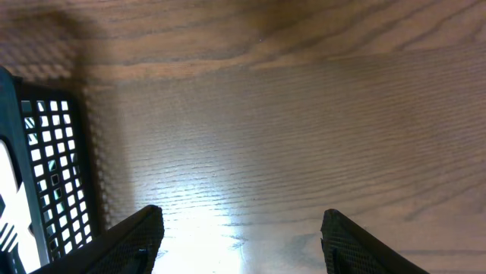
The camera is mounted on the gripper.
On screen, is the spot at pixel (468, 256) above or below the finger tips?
The spot at pixel (468, 256) appears below the finger tips in the camera image.
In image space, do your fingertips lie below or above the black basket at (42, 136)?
In the photo, the fingertips are below the black basket at (42, 136).
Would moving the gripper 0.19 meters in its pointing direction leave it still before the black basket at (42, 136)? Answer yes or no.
no
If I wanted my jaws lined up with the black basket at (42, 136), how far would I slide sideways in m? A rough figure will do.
Something like 0.16 meters left.
